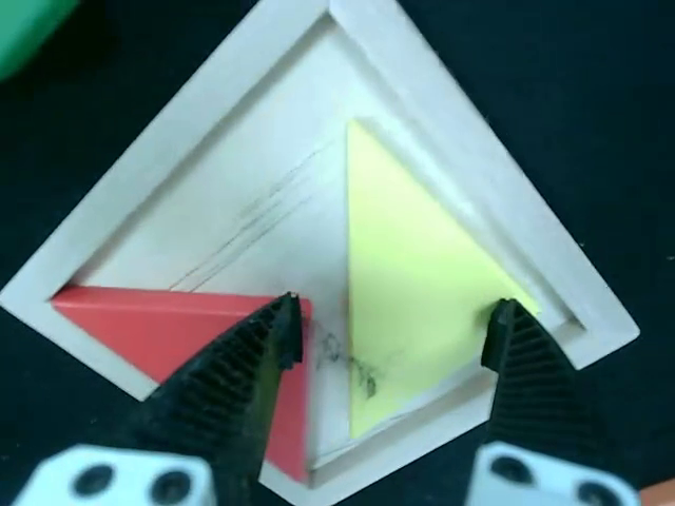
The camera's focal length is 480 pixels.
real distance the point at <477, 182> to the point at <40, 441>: 6.6in
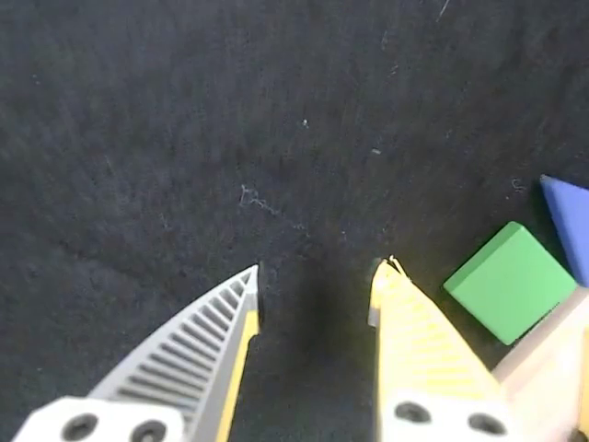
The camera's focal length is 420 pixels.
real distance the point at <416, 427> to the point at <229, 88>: 4.6in
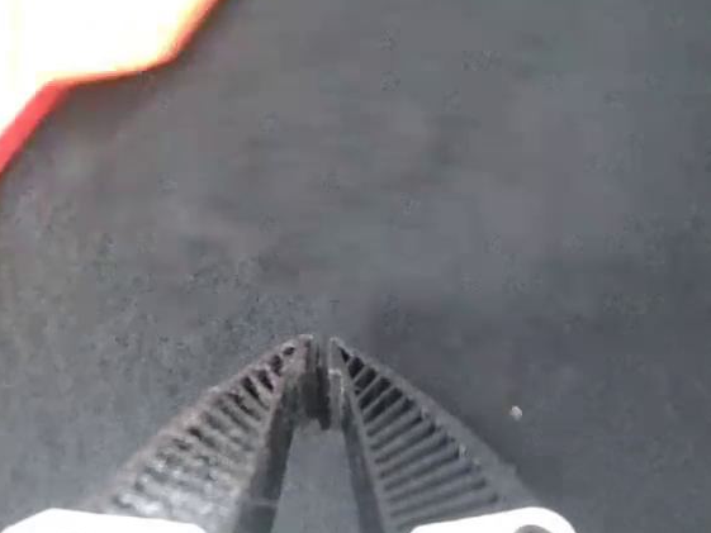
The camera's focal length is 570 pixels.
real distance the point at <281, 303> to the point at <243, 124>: 1.9in
